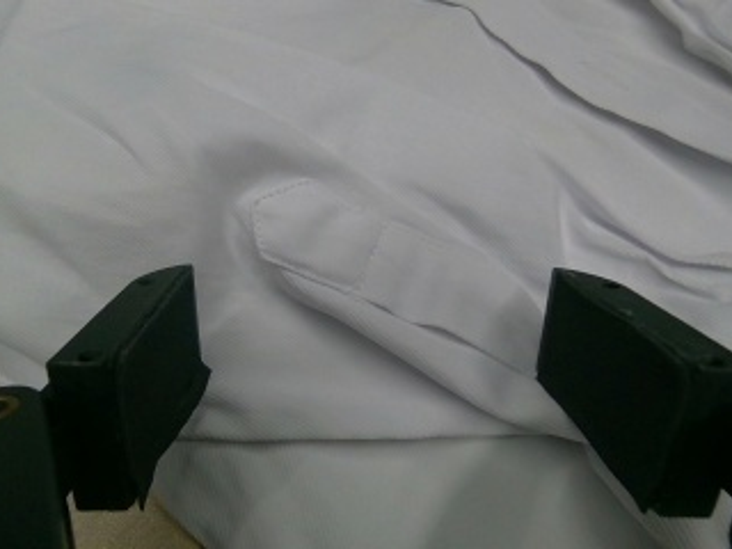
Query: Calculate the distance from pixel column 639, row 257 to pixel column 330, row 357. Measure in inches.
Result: 2.8 inches
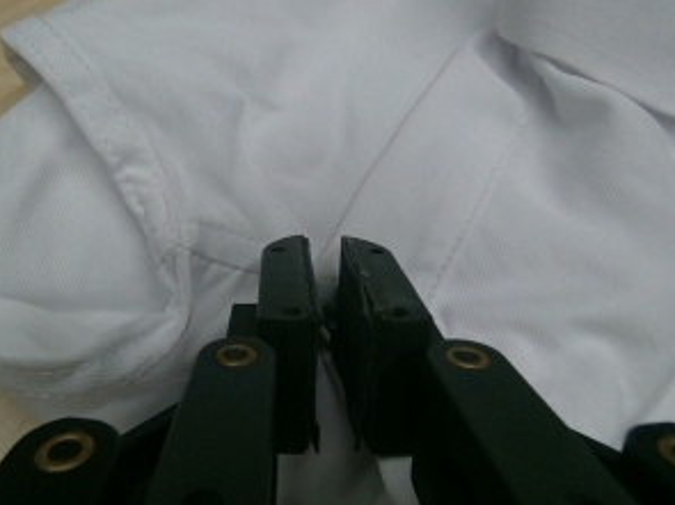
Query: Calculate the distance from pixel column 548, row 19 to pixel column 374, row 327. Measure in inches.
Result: 5.7 inches
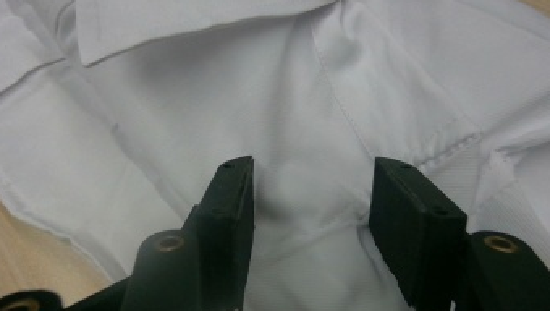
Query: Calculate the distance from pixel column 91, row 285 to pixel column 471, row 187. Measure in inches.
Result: 4.8 inches
